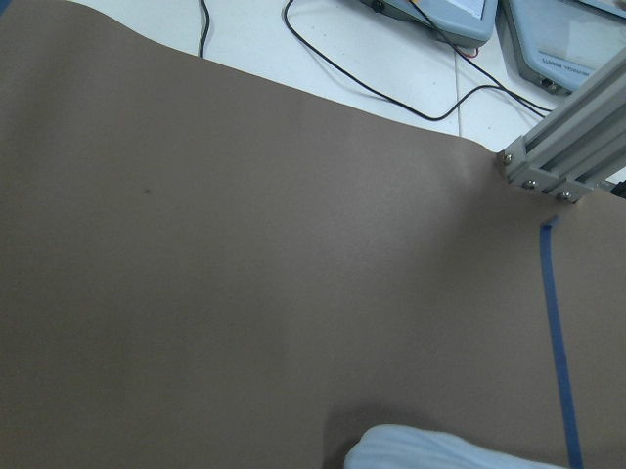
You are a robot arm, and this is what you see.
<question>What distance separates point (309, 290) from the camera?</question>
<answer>10.2 in</answer>
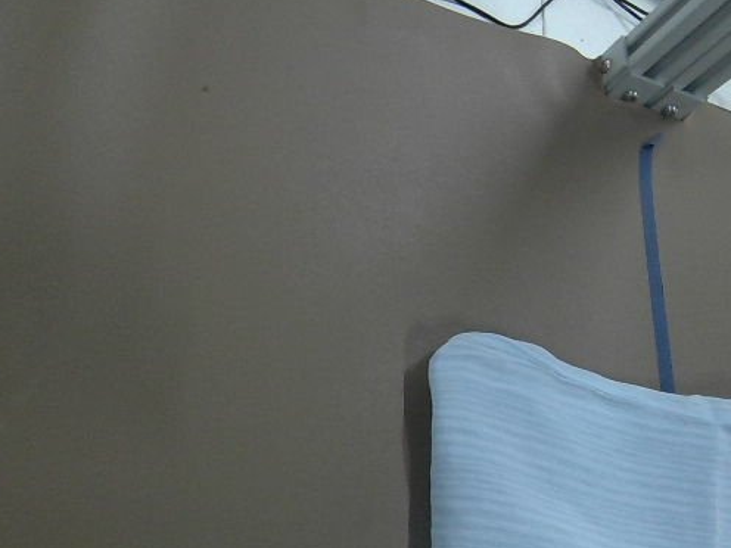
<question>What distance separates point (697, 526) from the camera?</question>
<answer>13.9 in</answer>
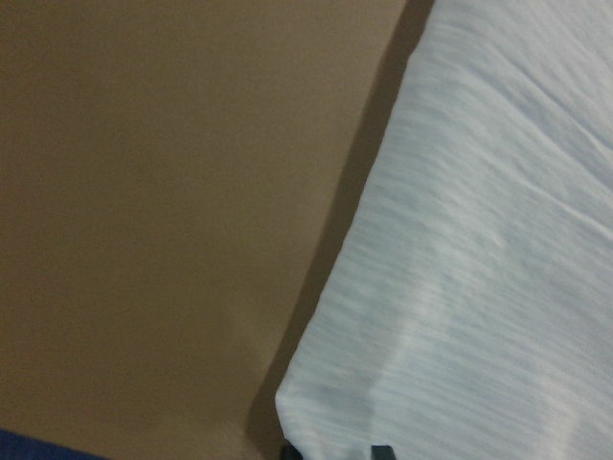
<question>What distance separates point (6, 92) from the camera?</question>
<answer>4.7 in</answer>
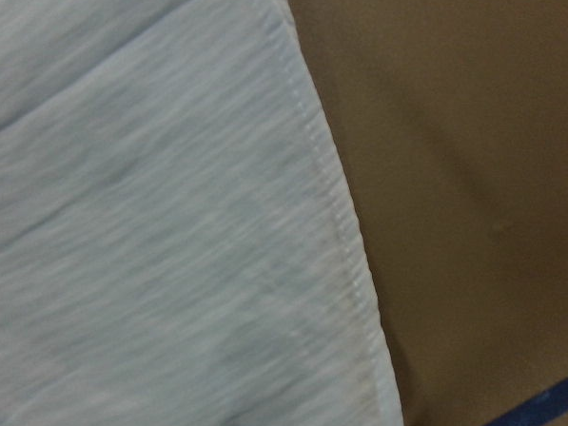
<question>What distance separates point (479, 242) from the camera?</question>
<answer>5.5 in</answer>
